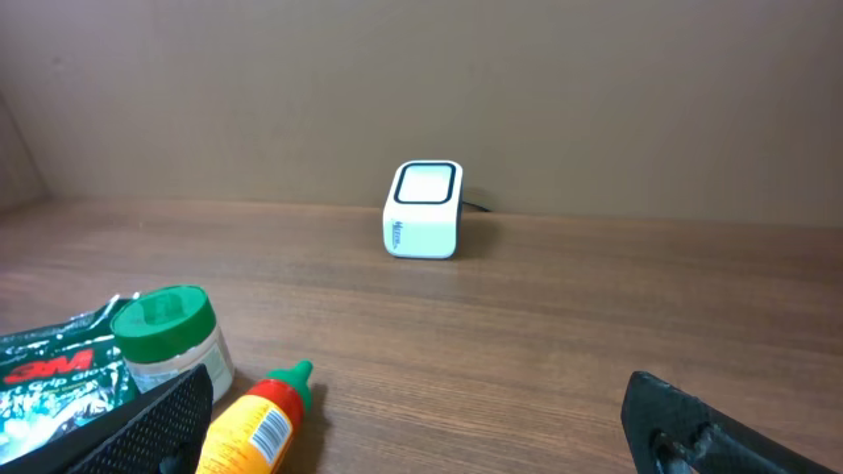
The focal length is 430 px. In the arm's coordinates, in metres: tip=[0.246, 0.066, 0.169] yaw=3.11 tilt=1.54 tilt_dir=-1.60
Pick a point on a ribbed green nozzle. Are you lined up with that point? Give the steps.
Ribbed green nozzle: at (294, 377)
Going straight down, the gripper lands: below the picture
Gap right in the picture ≈ -0.102 m
Gap up in the picture ≈ 0.165 m
Picture right, in the arm's axes = (cos(yaw), sin(yaw)) = (cos(3.11), sin(3.11)) = (-1.000, 0.032)
Picture up, in the arm's axes = (-sin(yaw), cos(yaw)) = (-0.032, -1.000)
Move = gap right × picture right + gap up × picture up = -0.102 × (-1.000, 0.032) + 0.165 × (-0.032, -1.000) = (0.097, -0.168) m
Target = tip + move = (0.246, 0.066) + (0.097, -0.168) = (0.343, -0.102) m
Distance to move = √(0.097² + (-0.168)²) = 0.194 m
Lined up (within 0.02 m)? 0.194 ≥ 0.02, so no
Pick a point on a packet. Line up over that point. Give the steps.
Packet: at (66, 379)
Going straight down, the gripper lands: below the picture
Gap right in the picture ≈ -0.302 m
Gap up in the picture ≈ 0.188 m
Picture right, in the arm's axes = (cos(yaw), sin(yaw)) = (cos(3.11), sin(3.11)) = (-1.000, 0.032)
Picture up, in the arm's axes = (-sin(yaw), cos(yaw)) = (-0.032, -1.000)
Move = gap right × picture right + gap up × picture up = -0.302 × (-1.000, 0.032) + 0.188 × (-0.032, -1.000) = (0.296, -0.198) m
Target = tip + move = (0.246, 0.066) + (0.296, -0.198) = (0.542, -0.132) m
Distance to move = √(0.296² + (-0.198)²) = 0.356 m
Lined up already (within 0.02 m)? 0.356 ≥ 0.02, so no
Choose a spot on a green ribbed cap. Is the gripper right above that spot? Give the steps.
Green ribbed cap: at (162, 324)
Going straight down, the gripper lands: below the picture
Gap right in the picture ≈ -0.186 m
Gap up in the picture ≈ 0.167 m
Picture right, in the arm's axes = (cos(yaw), sin(yaw)) = (cos(3.11), sin(3.11)) = (-1.000, 0.032)
Picture up, in the arm's axes = (-sin(yaw), cos(yaw)) = (-0.032, -1.000)
Move = gap right × picture right + gap up × picture up = -0.186 × (-1.000, 0.032) + 0.167 × (-0.032, -1.000) = (0.181, -0.173) m
Target = tip + move = (0.246, 0.066) + (0.181, -0.173) = (0.427, -0.107) m
Distance to move = √(0.181² + (-0.173)²) = 0.250 m
Lined up (within 0.02 m)? 0.250 ≥ 0.02, so no
